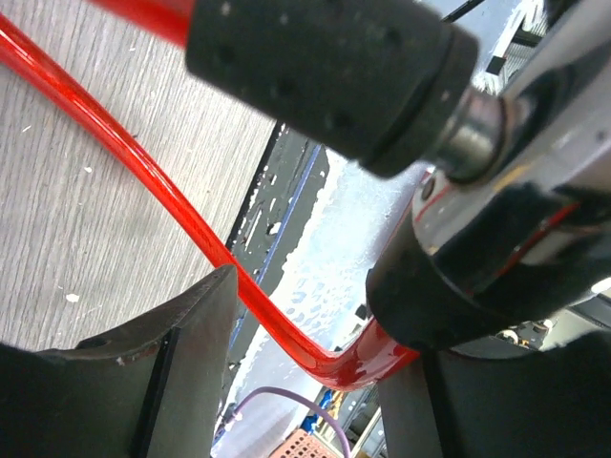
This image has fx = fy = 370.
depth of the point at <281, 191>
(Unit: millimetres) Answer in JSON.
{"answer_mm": 333}
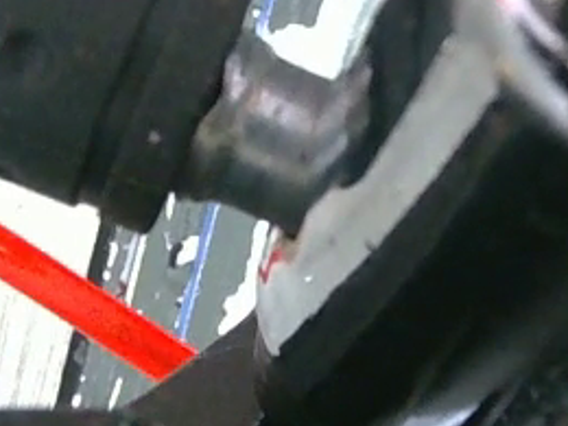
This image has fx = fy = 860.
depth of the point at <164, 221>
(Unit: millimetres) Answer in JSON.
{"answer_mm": 363}
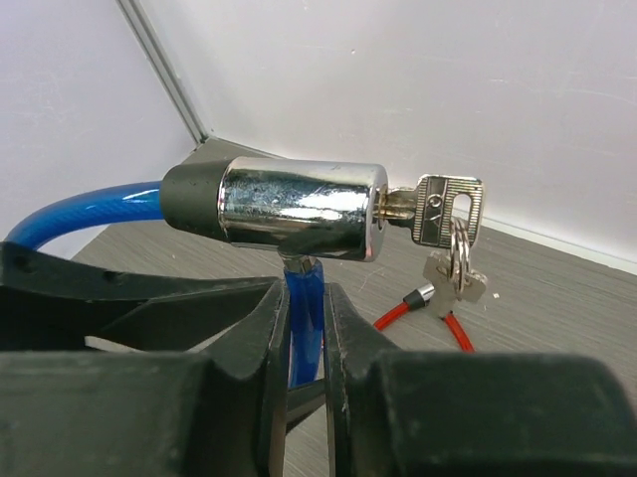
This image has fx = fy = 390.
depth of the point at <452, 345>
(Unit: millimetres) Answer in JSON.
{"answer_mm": 483}
